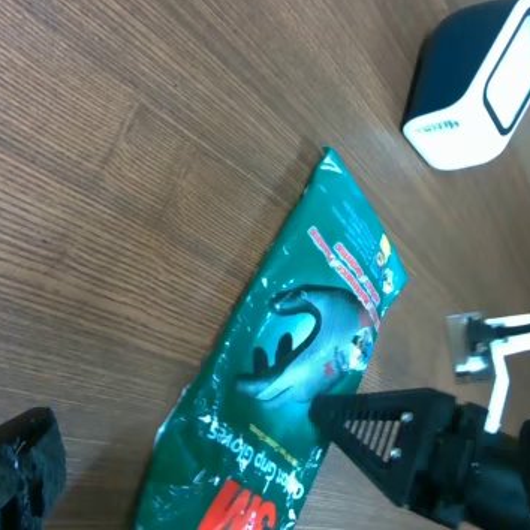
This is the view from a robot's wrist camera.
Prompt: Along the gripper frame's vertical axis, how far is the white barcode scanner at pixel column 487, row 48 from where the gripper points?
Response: Up 57 millimeters.

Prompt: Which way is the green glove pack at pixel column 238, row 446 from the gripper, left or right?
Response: left

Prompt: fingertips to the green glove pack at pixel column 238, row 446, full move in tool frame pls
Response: Left 32 millimeters, then down 136 millimeters, then forward 125 millimeters.

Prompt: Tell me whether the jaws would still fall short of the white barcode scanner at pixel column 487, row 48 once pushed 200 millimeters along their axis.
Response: Yes.

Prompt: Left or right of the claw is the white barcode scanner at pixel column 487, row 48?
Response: right

